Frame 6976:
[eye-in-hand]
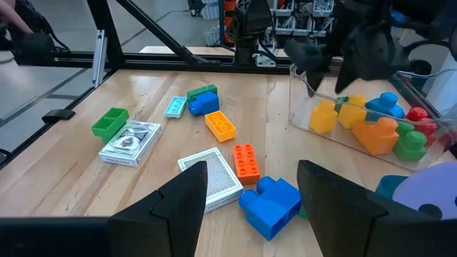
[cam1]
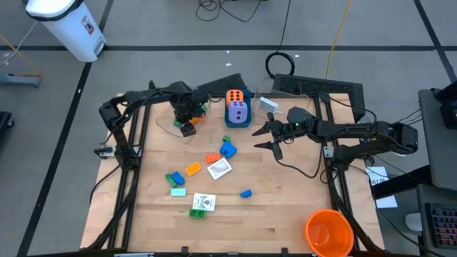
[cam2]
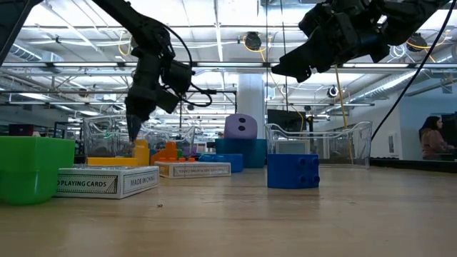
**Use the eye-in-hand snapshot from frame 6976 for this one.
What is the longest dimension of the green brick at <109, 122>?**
I'd say 7 cm.

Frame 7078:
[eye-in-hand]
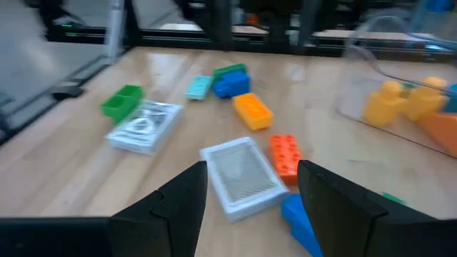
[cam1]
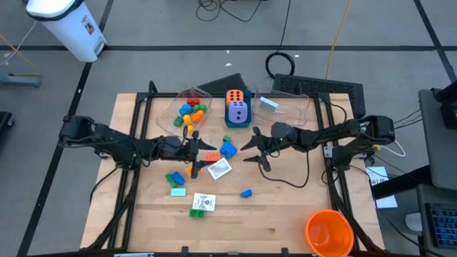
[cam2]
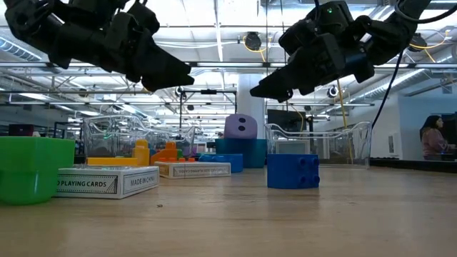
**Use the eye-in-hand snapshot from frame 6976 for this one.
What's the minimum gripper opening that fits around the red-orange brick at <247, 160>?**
That'd be about 3 cm.

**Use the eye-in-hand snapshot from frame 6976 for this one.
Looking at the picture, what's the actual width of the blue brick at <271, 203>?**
Something like 7 cm.

